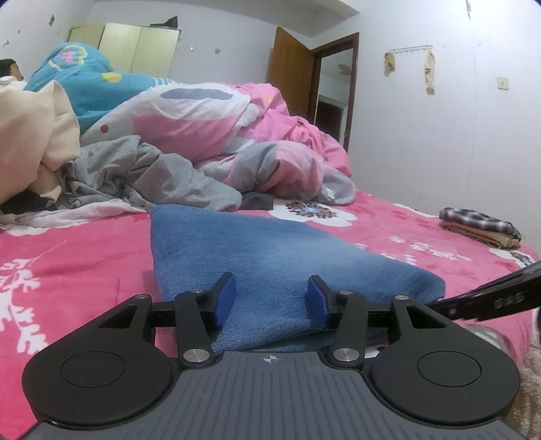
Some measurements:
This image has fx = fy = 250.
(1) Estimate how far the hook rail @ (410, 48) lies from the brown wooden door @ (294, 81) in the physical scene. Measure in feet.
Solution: about 4.7 ft
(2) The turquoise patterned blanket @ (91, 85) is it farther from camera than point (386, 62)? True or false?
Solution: false
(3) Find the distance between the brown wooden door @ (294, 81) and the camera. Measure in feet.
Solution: about 8.6 ft
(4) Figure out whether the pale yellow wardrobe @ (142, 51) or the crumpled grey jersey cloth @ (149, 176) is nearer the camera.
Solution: the crumpled grey jersey cloth
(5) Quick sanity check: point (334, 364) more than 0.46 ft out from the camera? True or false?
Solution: false
